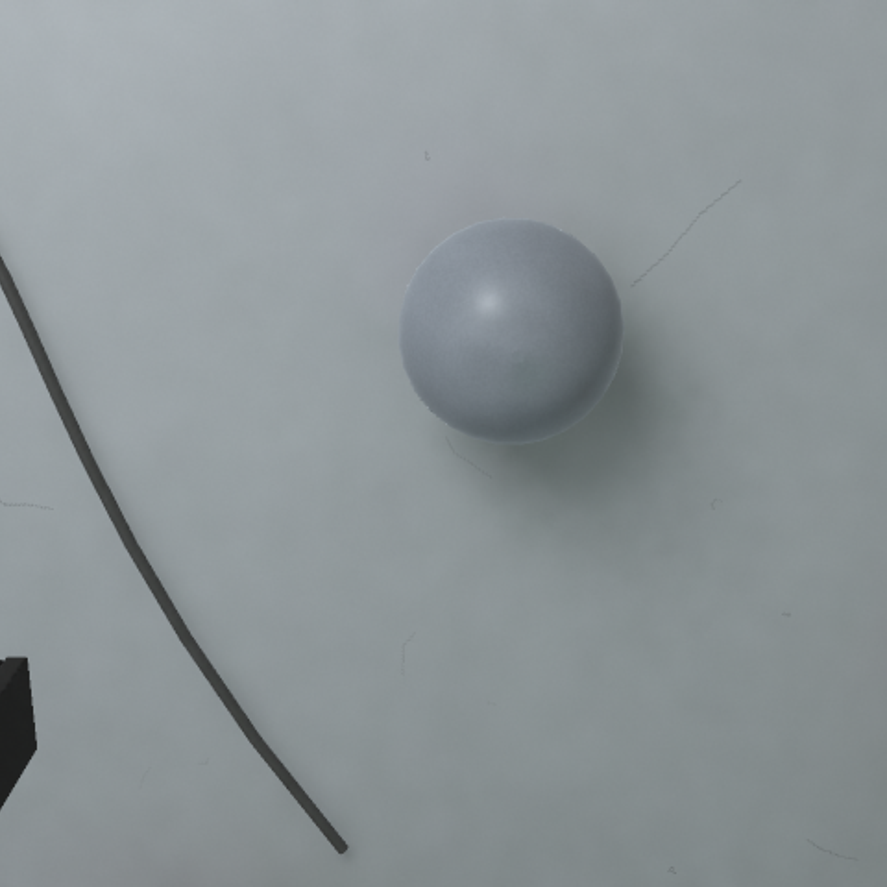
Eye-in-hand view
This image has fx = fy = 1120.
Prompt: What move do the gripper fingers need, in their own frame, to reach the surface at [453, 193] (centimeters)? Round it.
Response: left 0 cm, then up 4 cm, then forward 19 cm

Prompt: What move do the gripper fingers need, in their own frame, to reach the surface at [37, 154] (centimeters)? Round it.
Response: left 11 cm, then up 5 cm, then forward 19 cm

